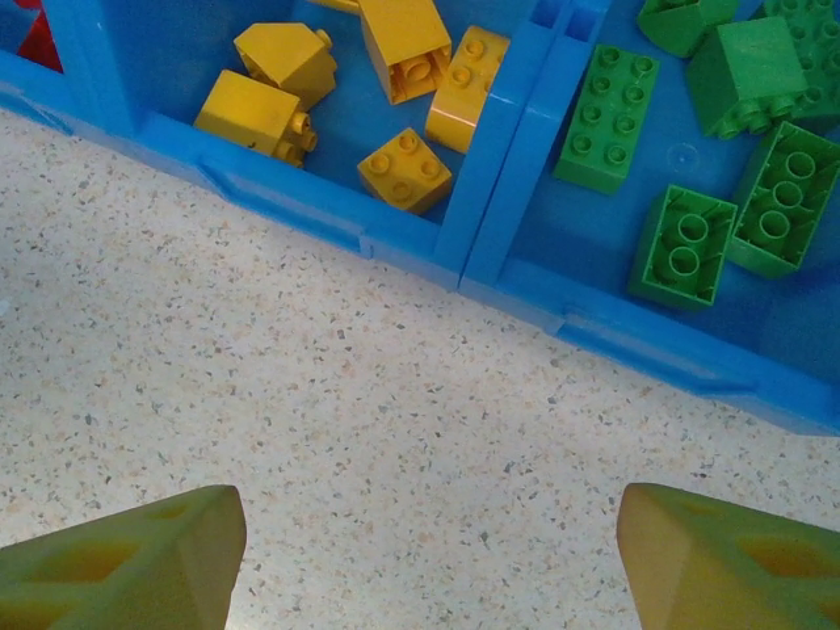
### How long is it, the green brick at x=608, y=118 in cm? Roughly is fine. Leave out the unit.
7

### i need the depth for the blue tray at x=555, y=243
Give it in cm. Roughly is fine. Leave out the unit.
25

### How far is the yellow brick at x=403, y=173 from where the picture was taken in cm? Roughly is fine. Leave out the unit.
23

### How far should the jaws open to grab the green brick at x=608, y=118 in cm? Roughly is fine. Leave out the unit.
3

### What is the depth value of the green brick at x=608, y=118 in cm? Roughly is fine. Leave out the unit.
24

